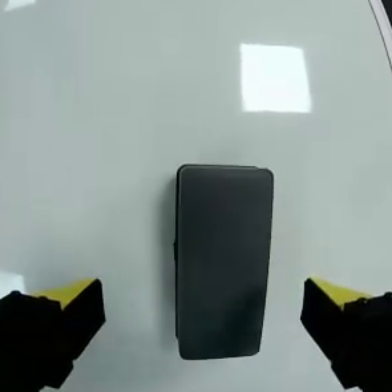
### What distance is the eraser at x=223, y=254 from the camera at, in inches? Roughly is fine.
5 in.

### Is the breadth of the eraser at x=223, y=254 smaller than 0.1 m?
Yes.

